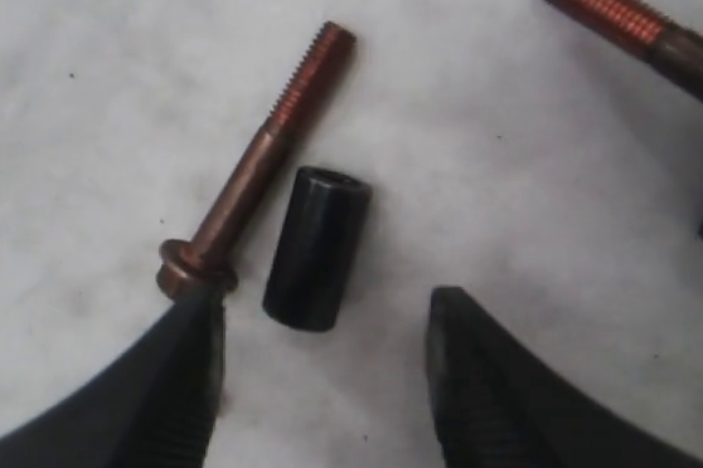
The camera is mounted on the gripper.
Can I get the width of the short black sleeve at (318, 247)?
0.018 m
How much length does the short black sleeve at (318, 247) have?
0.036 m
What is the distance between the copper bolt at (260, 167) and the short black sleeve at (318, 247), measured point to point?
0.023 m
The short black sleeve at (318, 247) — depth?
0.136 m
